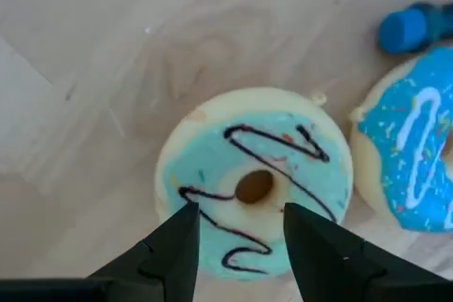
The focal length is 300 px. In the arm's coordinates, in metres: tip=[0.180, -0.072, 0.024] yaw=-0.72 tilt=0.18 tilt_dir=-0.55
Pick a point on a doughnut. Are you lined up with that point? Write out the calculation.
Doughnut: at (257, 155)
Going straight down, the gripper lands at: (232, 198)
Offset right in the picture ≈ 0.008 m
Offset up in the picture ≈ 0.018 m
Picture right, in the arm's axes = (cos(yaw), sin(yaw)) = (cos(-0.72), sin(-0.72)) = (0.752, -0.659)
Picture up, in the arm's axes = (-sin(yaw), cos(yaw)) = (0.659, 0.752)
Move = offset right × picture right + offset up × picture up = 0.008 × (0.752, -0.659) + 0.018 × (0.659, 0.752) = (0.018, 0.008) m
Goal = tip + move = (0.180, -0.072) + (0.018, 0.008) = (0.198, -0.064) m
Distance to move = √(0.018² + 0.008²) = 0.01970 m
Lined up (within 0.02 m)? 0.01970 < 0.02, so yes
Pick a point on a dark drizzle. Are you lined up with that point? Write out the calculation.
Dark drizzle: at (317, 152)
Going straight down, the gripper lands at: (232, 198)
Offset right in the picture ≈ 0.033 m
Offset up in the picture ≈ 0.018 m
Picture right, in the arm's axes = (cos(yaw), sin(yaw)) = (cos(-0.72), sin(-0.72)) = (0.752, -0.659)
Picture up, in the arm's axes = (-sin(yaw), cos(yaw)) = (0.659, 0.752)
Move = offset right × picture right + offset up × picture up = 0.033 × (0.752, -0.659) + 0.018 × (0.659, 0.752) = (0.037, -0.008) m
Goal = tip + move = (0.180, -0.072) + (0.037, -0.008) = (0.217, -0.080) m
Distance to move = √(0.037² + (-0.008)²) = 0.038 m
Lined up (within 0.02 m)? 0.038 ≥ 0.02, so no
